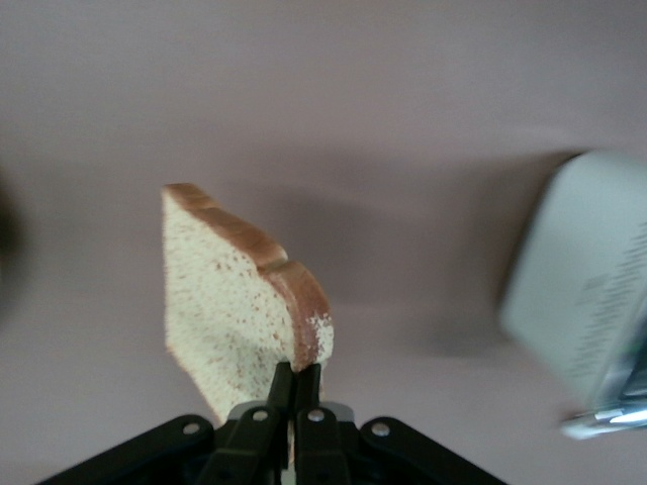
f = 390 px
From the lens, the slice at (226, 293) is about 166mm away.
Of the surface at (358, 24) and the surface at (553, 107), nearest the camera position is the surface at (358, 24).
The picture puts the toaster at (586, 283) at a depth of 380mm.
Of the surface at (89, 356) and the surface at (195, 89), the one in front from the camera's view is the surface at (195, 89).
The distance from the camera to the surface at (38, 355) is 418mm.
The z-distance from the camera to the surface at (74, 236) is 379mm.
